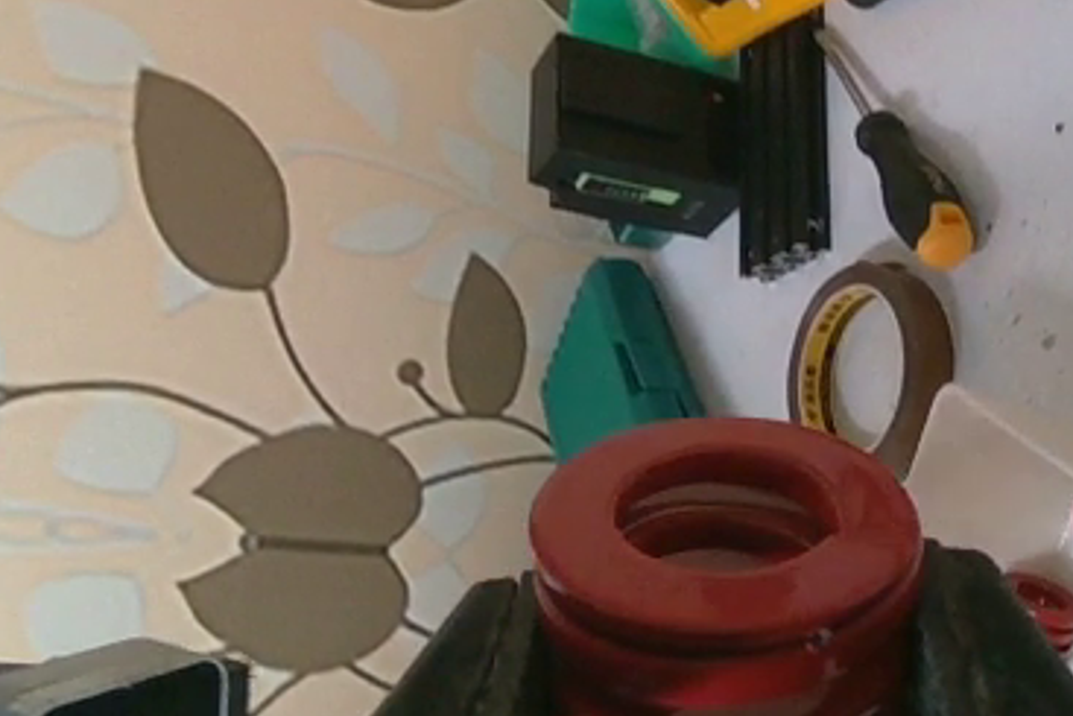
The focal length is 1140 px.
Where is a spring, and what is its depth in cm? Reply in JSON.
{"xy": [770, 623], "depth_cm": 7.8}
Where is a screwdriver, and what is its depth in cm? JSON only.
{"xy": [925, 203], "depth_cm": 47.1}
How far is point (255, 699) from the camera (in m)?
0.68
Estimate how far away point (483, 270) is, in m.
0.78
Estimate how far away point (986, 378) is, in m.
0.46
